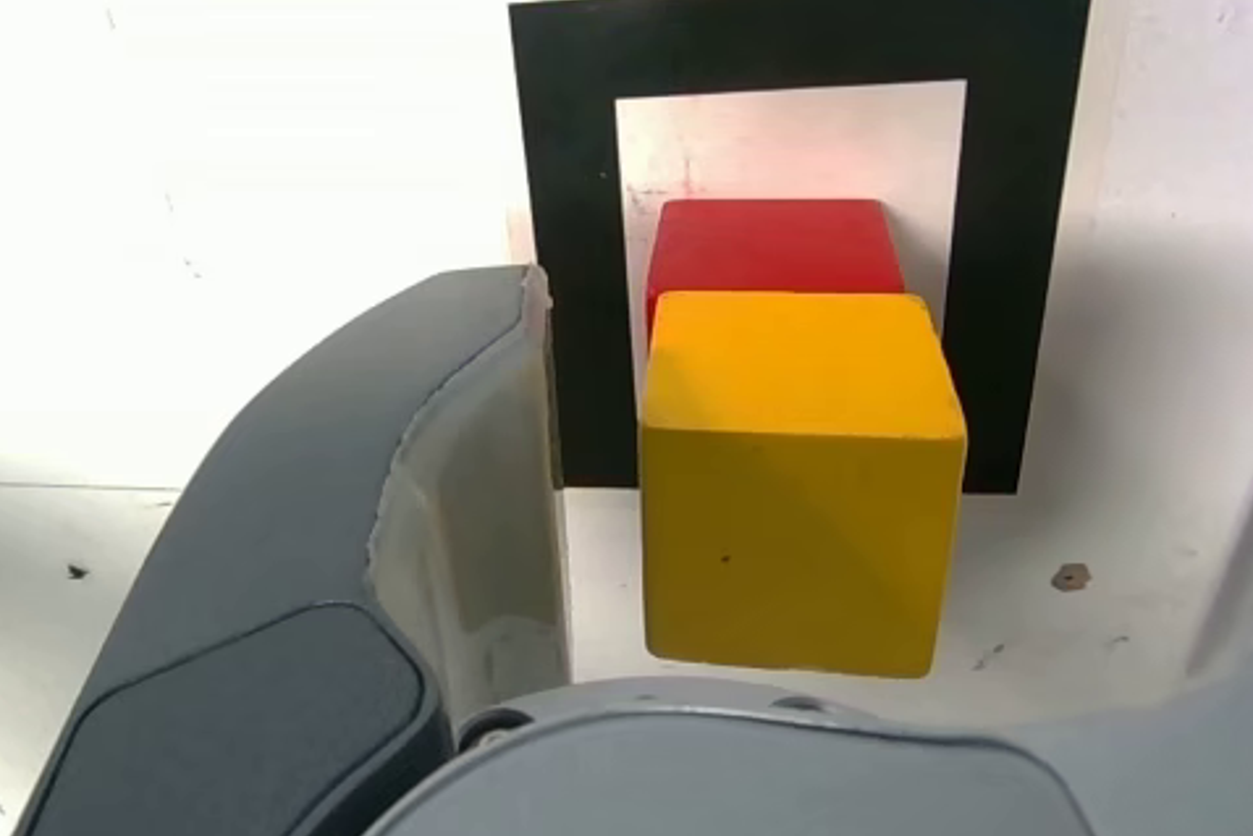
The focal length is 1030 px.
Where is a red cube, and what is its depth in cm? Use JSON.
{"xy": [714, 245], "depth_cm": 17.8}
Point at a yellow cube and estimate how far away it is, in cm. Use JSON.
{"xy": [800, 415], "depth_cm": 13.1}
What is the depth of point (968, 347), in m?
0.201
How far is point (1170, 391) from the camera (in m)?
0.198
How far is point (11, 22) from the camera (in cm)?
20.2
